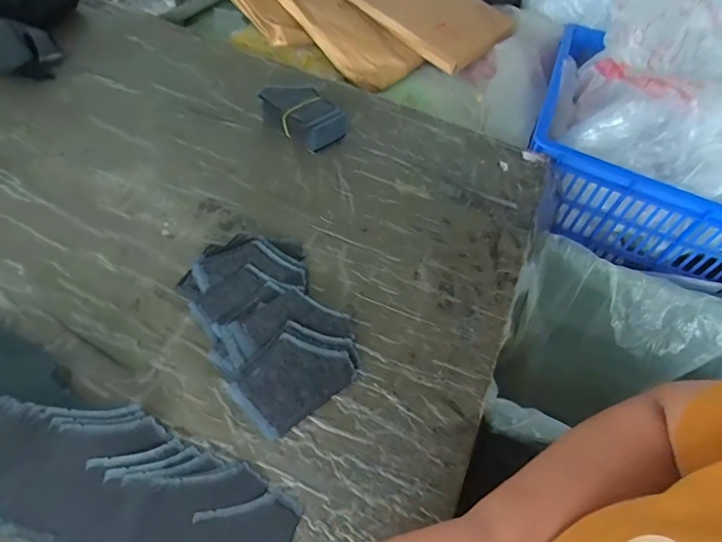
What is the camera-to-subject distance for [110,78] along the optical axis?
27.83 inches

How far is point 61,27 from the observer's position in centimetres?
76.3

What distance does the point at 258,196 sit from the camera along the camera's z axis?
1.963ft

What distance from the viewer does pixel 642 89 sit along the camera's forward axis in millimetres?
757

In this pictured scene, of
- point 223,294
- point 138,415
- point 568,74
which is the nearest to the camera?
point 138,415

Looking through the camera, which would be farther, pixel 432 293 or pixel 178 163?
pixel 178 163

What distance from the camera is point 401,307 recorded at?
20.21 inches

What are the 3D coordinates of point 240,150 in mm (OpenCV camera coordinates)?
(-164, -164, 645)

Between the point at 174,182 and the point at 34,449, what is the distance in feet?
1.132

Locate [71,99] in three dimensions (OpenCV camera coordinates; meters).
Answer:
(-0.408, -0.242, 0.672)

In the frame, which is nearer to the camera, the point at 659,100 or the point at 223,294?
the point at 223,294

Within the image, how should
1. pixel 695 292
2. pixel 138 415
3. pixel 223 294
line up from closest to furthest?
pixel 138 415
pixel 223 294
pixel 695 292

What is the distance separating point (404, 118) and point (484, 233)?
24.5cm

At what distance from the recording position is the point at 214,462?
0.394 meters

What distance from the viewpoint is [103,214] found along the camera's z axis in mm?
555

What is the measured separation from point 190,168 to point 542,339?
647 millimetres

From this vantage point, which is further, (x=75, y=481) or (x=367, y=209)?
(x=367, y=209)

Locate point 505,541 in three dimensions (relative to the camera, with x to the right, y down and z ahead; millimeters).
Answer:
(87, 162, 278)

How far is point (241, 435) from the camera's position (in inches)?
16.35

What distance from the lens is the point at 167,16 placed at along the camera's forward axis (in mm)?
848

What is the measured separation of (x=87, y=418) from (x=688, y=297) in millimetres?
790

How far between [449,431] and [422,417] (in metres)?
0.027

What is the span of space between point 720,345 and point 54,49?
1070 millimetres
